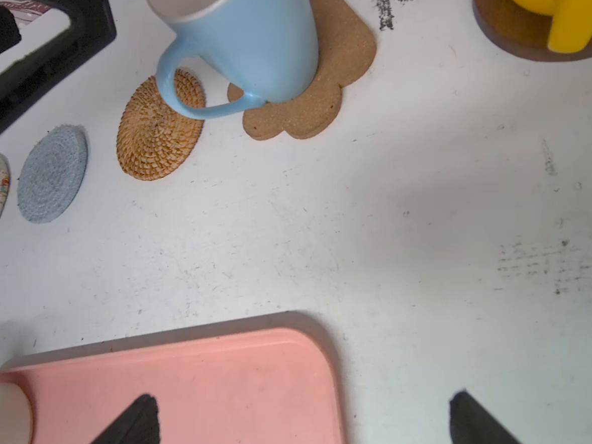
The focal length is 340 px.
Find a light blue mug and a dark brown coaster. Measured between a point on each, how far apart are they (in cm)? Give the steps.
Light blue mug: at (253, 38), depth ~ 19.5 cm
Dark brown coaster: at (514, 27), depth ~ 20.8 cm
Gap across the image ~ 16.0 cm
Depth gap = 20.8 - 19.5 = 1.3 cm
Straight-line distance = sqrt(gap across the image**2 + depth gap**2) = sqrt(16.0**2 + 1.3**2) = 16.1 cm
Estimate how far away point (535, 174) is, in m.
0.197
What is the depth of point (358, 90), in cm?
25.5
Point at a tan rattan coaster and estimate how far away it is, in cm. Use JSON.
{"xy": [160, 134], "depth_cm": 32.2}
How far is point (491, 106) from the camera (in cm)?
21.5
